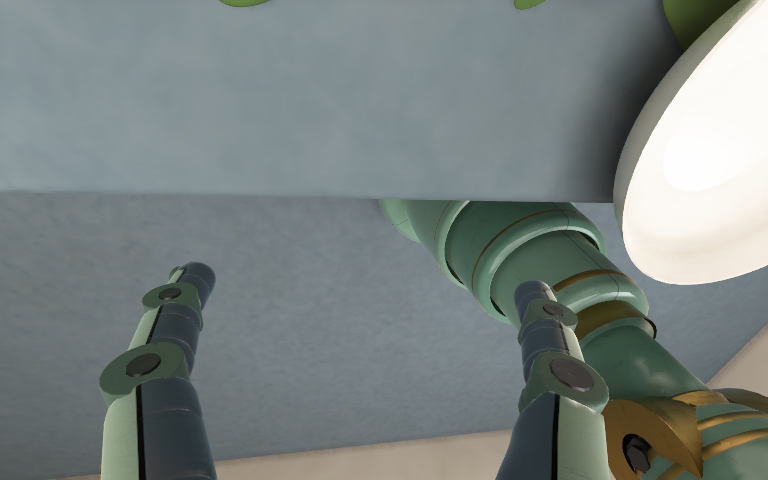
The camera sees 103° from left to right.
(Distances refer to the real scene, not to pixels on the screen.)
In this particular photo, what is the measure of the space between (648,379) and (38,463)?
105.46 inches

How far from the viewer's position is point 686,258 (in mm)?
299

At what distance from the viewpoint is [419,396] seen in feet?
5.809

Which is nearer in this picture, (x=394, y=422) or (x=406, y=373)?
(x=406, y=373)

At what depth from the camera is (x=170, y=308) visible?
0.215 ft

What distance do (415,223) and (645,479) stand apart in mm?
558

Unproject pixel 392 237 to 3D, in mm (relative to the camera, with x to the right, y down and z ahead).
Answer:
(33, -10, 1179)

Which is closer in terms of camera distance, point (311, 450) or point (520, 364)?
point (520, 364)

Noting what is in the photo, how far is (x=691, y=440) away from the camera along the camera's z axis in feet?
0.841

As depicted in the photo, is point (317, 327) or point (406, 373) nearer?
point (317, 327)

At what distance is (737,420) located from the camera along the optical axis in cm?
26.3

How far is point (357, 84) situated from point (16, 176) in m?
0.245

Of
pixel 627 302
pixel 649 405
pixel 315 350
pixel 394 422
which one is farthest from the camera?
pixel 394 422

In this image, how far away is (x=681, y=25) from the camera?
21.4cm

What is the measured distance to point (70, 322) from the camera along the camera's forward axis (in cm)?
118.2

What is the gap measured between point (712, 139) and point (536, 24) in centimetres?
19.6

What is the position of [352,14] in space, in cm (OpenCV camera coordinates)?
(-2.0, -14.0, 19.0)

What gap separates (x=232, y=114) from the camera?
210mm

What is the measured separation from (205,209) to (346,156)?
38.23 inches

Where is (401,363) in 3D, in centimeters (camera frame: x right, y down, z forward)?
(9.1, 64.3, 159.0)

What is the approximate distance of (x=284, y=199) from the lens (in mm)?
1041

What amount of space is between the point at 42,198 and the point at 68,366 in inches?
31.93

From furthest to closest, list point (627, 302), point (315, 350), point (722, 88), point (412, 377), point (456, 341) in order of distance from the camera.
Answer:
point (412, 377), point (456, 341), point (315, 350), point (627, 302), point (722, 88)
